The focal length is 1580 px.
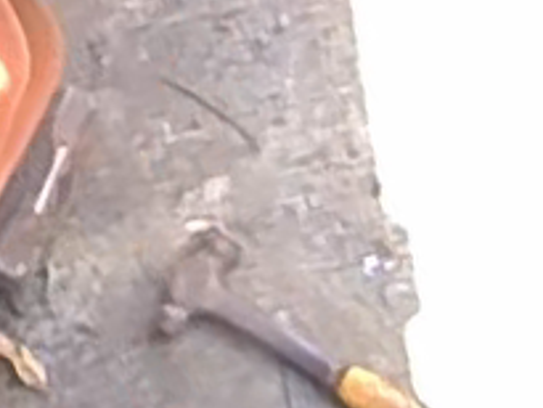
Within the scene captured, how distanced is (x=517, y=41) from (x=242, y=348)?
0.385 meters

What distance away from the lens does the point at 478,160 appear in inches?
52.90

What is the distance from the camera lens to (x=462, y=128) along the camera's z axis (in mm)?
1360

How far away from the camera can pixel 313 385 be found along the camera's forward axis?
1206 millimetres

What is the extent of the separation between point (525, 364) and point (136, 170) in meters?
0.343

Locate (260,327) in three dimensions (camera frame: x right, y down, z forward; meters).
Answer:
(-0.008, 0.094, 1.208)

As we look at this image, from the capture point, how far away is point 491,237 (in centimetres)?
129.9

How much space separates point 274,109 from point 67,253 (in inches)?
7.99

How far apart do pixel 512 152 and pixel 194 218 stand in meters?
0.289

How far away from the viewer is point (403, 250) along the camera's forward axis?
122.7cm

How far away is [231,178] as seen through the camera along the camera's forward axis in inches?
49.51

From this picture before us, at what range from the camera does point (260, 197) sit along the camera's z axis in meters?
1.247

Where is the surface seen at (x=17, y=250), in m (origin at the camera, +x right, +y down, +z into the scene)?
(-0.189, 0.035, 1.177)

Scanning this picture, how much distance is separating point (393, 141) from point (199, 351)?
0.281 m

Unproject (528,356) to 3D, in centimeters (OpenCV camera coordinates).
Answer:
(20.2, 12.0, 123.7)

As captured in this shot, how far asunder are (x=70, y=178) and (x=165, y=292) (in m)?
0.113

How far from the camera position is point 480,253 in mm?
1294

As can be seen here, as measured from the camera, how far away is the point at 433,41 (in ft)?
4.570
